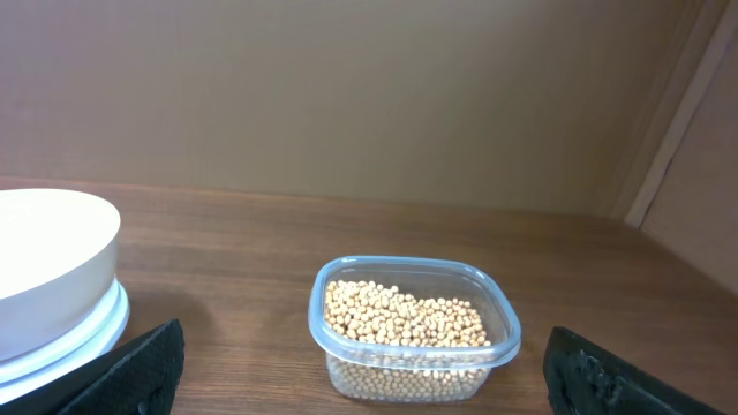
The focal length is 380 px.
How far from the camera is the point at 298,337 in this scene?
13.67 inches

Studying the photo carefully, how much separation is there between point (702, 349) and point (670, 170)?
348 millimetres

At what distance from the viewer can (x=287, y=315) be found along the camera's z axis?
1.218 feet

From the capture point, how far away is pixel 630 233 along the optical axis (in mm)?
630

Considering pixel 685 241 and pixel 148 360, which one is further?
pixel 685 241

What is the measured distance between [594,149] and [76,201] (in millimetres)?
719

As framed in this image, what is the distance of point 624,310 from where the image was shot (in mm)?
434

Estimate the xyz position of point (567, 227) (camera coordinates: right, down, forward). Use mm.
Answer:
(341, 35, 626)

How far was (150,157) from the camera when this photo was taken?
1.926 feet

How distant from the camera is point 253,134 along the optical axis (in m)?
0.582

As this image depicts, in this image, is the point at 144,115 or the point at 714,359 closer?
the point at 714,359

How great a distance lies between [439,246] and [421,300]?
185mm

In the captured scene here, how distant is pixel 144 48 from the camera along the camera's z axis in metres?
0.521

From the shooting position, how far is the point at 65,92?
0.538 metres

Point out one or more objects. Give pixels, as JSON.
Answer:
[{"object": "white bowl", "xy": [47, 271]}, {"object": "clear plastic tub", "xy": [412, 334]}]

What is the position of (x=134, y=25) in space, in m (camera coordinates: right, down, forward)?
(-0.316, -0.248, 0.508)

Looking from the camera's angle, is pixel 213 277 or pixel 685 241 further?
pixel 685 241

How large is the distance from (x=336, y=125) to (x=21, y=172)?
503 millimetres
